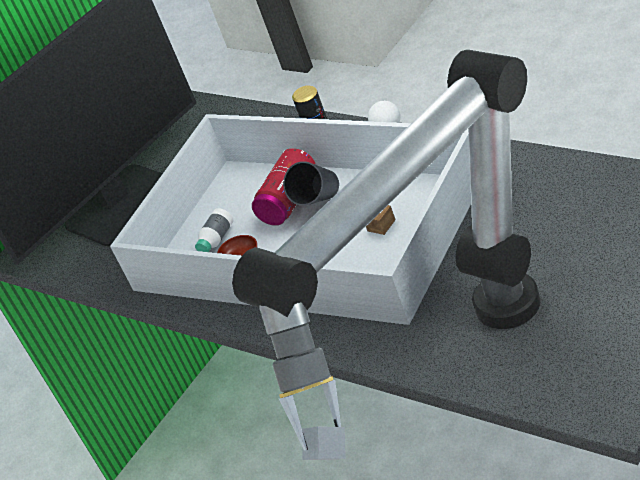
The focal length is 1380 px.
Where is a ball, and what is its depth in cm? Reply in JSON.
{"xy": [384, 112], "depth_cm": 279.2}
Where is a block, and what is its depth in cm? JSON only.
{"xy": [324, 443], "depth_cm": 200.3}
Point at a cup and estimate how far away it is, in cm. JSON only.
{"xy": [309, 183], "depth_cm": 272.7}
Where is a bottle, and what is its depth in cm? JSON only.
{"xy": [213, 230], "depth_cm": 269.4}
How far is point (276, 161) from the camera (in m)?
2.860
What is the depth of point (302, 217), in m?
2.709
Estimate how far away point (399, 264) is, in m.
2.350
